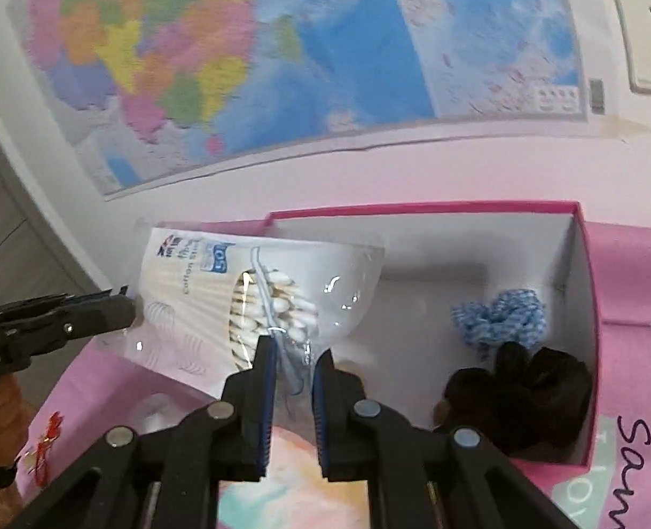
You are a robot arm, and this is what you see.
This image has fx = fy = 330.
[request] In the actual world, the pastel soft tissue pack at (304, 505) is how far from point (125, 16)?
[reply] Approx. 54.1 centimetres
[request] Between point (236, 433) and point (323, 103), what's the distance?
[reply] Approx. 29.0 centimetres
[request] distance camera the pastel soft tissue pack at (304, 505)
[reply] Approx. 15.6 centimetres
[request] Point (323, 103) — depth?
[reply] Approx. 28.7 centimetres
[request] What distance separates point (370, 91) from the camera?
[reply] Approx. 25.9 centimetres
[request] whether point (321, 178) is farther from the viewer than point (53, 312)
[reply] Yes
